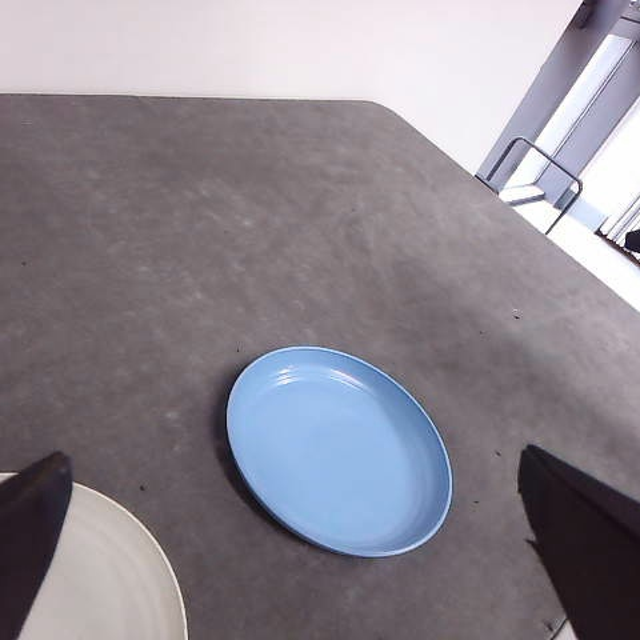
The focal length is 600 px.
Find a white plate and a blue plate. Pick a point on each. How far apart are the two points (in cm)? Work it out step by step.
White plate: pixel (130, 587), depth ~ 37.0 cm
Blue plate: pixel (340, 447), depth ~ 51.0 cm
Offset across the image ~ 14.9 cm
Depth offset = 51.0 - 37.0 = 14.0 cm
Straight-line distance = sqrt(offset across the image**2 + depth offset**2) = sqrt(14.9**2 + 14.0**2) = 20.4 cm
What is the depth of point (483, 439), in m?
0.60
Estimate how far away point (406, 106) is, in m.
1.27
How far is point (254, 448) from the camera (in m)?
0.47
